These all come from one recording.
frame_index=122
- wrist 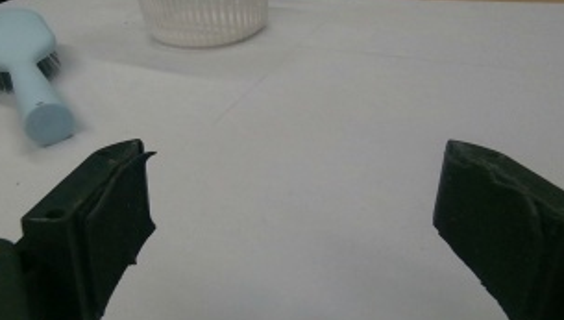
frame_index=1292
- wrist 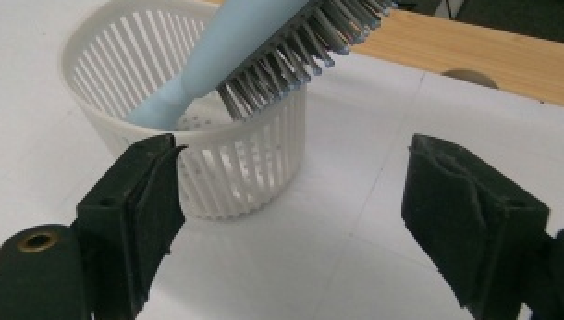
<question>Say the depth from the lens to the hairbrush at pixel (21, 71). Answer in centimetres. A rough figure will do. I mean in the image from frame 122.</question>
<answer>28 cm.</answer>
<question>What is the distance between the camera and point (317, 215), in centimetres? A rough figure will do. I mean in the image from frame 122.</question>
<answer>19 cm.</answer>
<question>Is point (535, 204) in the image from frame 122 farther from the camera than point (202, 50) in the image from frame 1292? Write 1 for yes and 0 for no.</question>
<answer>0</answer>
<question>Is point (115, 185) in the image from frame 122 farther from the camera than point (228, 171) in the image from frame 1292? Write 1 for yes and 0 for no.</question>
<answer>0</answer>
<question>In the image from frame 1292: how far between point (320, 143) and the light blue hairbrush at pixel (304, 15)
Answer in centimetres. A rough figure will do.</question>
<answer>16 cm.</answer>
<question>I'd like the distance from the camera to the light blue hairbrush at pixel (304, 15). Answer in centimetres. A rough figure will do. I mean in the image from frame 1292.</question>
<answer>13 cm.</answer>
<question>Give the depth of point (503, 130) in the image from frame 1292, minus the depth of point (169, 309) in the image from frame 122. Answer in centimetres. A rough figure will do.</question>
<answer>12 cm.</answer>
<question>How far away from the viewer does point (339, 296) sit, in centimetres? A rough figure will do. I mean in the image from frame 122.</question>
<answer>16 cm.</answer>
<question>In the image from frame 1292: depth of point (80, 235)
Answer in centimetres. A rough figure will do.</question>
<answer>7 cm.</answer>
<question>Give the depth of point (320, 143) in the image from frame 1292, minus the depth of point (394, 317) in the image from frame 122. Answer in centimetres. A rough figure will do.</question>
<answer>13 cm.</answer>
